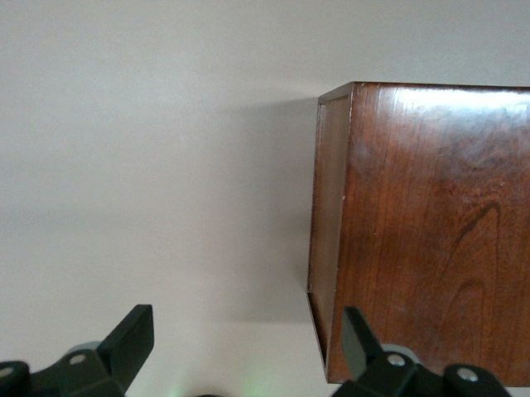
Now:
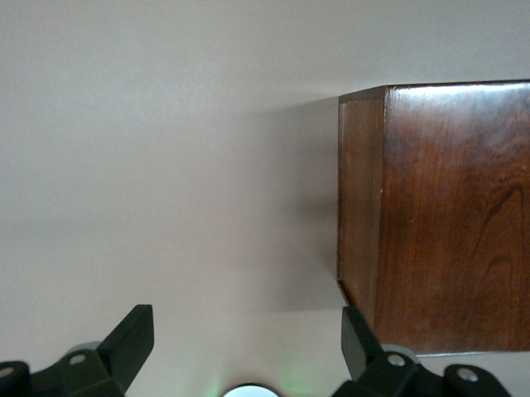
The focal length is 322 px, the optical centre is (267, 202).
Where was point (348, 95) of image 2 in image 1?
[325, 95]
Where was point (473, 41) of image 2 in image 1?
[463, 49]
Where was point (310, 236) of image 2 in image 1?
[281, 243]
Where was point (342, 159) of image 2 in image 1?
[318, 163]
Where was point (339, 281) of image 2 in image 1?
[308, 294]
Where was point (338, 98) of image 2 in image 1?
[317, 99]
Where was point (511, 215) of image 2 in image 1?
[485, 235]
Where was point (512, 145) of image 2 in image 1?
[489, 158]
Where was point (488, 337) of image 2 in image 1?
hidden
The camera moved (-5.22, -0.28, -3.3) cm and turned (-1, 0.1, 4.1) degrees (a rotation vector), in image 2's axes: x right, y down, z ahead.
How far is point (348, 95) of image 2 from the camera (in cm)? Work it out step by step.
In image 1: (325, 95)
Lens distortion: small
Corrected for the turn = (325, 95) rotated by (1, -0.1, -4.1) degrees = (317, 85)
Disparity in x = 317 - 348 = -31 px
Pixels from centre = 317 - 267 = 50 px
Depth = (focal length * move right - pixels from centre * move ahead) / disparity = (322 * (-5.22) - 50 * (-3.3)) / (-31) = (-1680.84 - (-165)) / (-31) = -1515.84 / (-31) = 48.9 cm
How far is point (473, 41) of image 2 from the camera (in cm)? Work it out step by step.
In image 1: (463, 49)
Lens distortion: small
Corrected for the turn = (463, 49) rotated by (1, -0.1, -4.1) degrees = (452, 28)
Disparity in x = 452 - 473 = -21 px
Pixels from centre = 452 - 267 = 185 px
Depth = (focal length * move right - pixels from centre * move ahead) / disparity = (322 * (-5.22) - 185 * (-3.3)) / (-21) = (-1680.84 - (-610.5)) / (-21) = -1070.34 / (-21) = 51.0 cm
